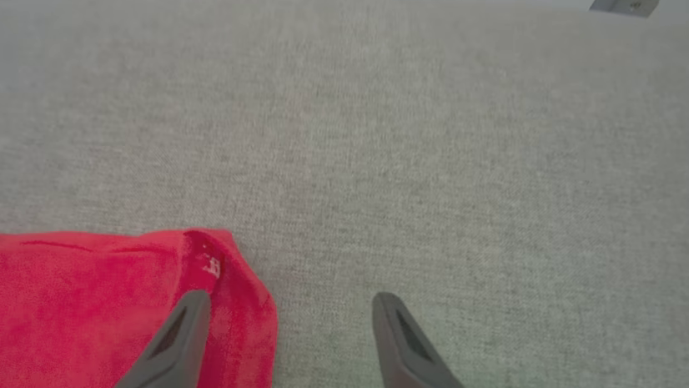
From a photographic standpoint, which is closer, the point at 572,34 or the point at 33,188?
the point at 33,188

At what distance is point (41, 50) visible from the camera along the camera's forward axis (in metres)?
0.204

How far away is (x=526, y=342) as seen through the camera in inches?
5.82

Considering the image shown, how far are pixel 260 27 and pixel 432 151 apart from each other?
0.117m

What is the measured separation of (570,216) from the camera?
0.179 m

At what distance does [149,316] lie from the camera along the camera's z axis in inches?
4.90

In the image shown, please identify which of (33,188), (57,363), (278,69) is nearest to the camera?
(57,363)

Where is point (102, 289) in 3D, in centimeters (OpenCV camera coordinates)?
(-8.2, 3.2, 12.7)

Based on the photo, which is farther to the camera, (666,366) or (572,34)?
(572,34)

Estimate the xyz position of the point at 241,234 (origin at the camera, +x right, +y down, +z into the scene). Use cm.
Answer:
(-4.0, 1.6, 15.5)

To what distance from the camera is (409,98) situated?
206 mm

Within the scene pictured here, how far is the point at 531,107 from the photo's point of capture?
212 mm

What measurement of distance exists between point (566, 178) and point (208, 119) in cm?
15.8

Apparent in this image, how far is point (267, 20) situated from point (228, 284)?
0.523 feet

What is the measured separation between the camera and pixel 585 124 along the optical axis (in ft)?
0.687

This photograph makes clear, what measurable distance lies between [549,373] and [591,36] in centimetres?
19.5

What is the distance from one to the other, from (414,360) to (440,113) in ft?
0.462

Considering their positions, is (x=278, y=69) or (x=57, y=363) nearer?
(x=57, y=363)

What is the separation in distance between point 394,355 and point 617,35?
0.251 m

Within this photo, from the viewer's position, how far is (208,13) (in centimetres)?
23.2

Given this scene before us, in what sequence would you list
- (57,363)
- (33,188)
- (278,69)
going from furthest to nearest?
(278,69), (33,188), (57,363)

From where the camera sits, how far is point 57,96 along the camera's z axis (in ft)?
0.607

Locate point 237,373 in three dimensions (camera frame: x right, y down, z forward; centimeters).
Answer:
(-3.4, 5.8, 12.6)
